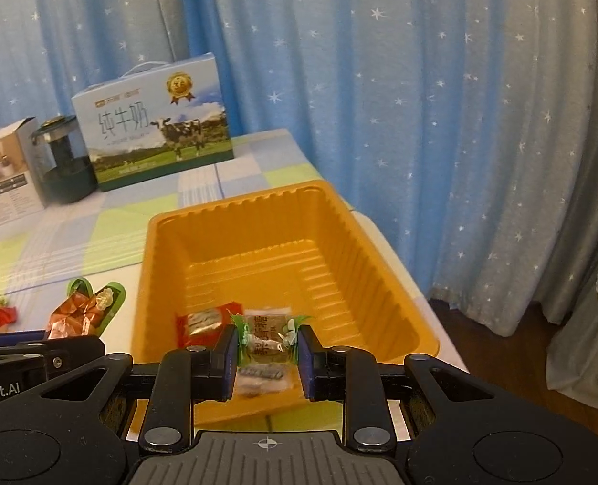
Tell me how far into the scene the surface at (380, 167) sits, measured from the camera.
Roughly 88.4 centimeters

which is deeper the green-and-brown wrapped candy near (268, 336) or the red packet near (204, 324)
The red packet

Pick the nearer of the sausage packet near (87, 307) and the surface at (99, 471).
The surface at (99, 471)

